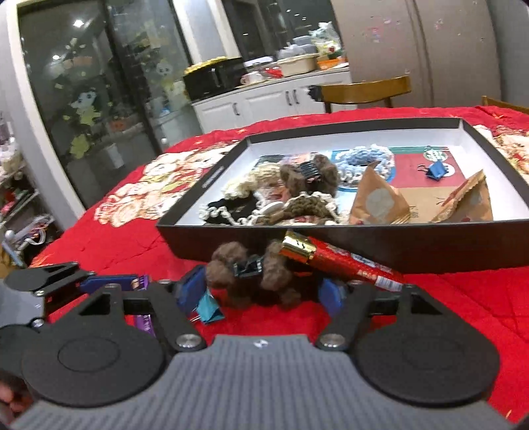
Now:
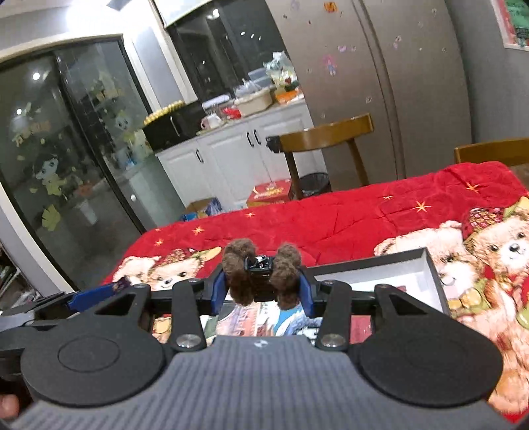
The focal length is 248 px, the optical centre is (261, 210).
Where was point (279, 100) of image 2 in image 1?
[321, 66]
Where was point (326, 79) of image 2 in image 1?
[370, 46]
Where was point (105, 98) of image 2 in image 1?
[149, 45]
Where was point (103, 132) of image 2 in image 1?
[144, 75]
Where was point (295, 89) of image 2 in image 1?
[338, 57]
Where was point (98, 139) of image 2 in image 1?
[138, 80]
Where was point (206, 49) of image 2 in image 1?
[254, 12]
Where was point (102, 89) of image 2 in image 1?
[146, 40]
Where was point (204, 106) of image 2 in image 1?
[246, 65]
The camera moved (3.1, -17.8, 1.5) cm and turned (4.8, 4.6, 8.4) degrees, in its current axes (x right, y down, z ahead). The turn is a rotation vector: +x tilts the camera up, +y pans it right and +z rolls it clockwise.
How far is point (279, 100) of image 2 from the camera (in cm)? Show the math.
In image 1: (321, 66)
Lens distortion: too large to triangulate
Depth by eye ≈ 163.9 cm
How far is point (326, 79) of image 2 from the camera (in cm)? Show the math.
In image 1: (370, 46)
Lens distortion: too large to triangulate
Depth by eye ≈ 105.2 cm
